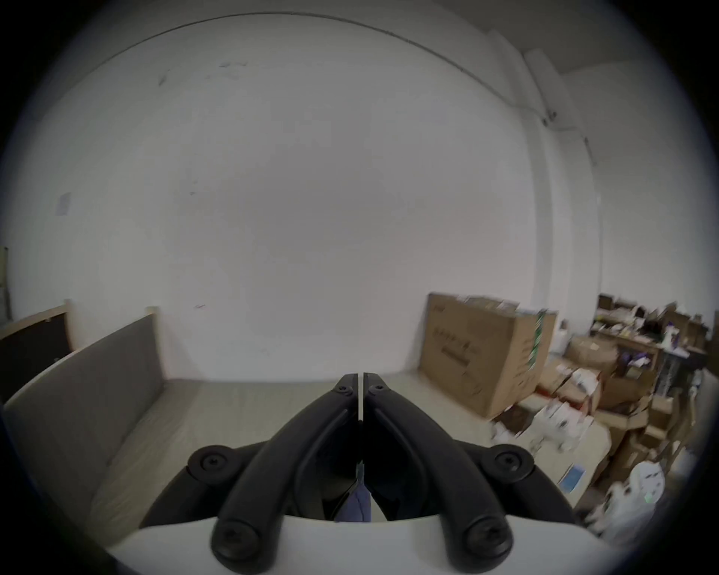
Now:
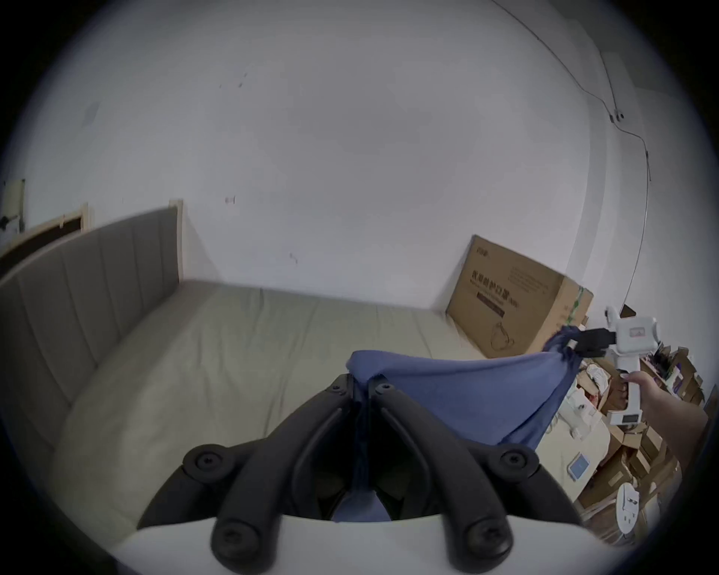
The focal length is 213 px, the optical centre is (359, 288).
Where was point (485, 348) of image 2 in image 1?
[458, 396]
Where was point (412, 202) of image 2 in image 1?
[362, 281]
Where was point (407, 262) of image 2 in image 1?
[369, 336]
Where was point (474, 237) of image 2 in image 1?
[430, 296]
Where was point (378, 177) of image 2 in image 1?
[326, 265]
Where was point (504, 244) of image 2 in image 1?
[460, 291]
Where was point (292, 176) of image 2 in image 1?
[249, 278]
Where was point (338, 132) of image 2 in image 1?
[283, 230]
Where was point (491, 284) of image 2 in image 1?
[452, 337]
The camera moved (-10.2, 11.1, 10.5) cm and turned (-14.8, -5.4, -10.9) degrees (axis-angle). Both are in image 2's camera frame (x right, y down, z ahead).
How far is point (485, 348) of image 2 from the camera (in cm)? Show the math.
Same point in image 1: (458, 396)
Lens distortion: too large to triangulate
Estimated depth ≈ 89.8 cm
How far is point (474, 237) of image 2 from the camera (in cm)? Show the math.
Same point in image 1: (430, 296)
Lens distortion: too large to triangulate
Estimated depth ≈ 108.9 cm
